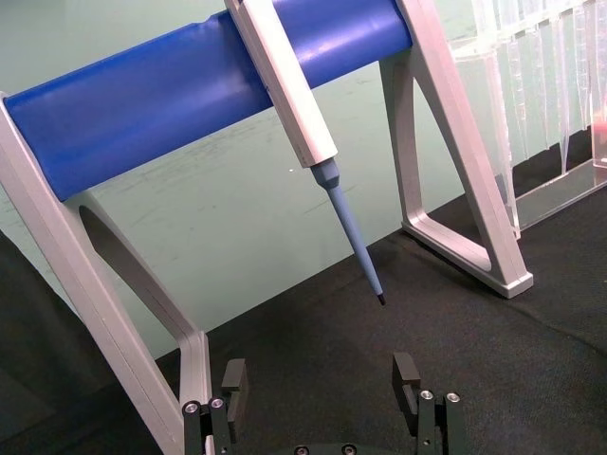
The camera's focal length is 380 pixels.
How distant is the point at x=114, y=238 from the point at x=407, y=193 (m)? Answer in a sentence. Between the point at x=407, y=193 and the point at x=114, y=238, the distance is 0.285 meters.
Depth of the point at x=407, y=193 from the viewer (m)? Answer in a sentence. From the viewpoint of this photo, the point at x=407, y=193 is 0.401 meters away.
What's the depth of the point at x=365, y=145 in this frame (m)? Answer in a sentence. From the lens, the point at x=365, y=145 is about 0.725 meters away.
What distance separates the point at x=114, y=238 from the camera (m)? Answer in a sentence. Looking through the camera, the point at x=114, y=238 is about 0.297 meters away.
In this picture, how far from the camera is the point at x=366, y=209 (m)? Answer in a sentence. The z-distance from the camera to the point at x=366, y=209 is 0.767 meters.
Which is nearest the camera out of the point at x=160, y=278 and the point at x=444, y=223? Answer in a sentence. Between the point at x=444, y=223 and the point at x=160, y=278, the nearer to the camera turns out to be the point at x=444, y=223.
